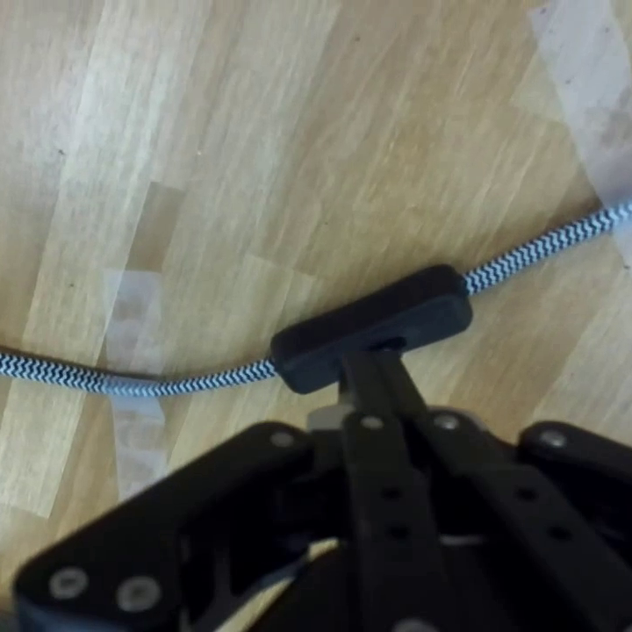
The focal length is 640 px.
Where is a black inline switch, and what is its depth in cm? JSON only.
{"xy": [416, 312], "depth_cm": 17.3}
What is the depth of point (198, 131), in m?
0.18
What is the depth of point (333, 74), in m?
0.17
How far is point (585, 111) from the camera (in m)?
0.17
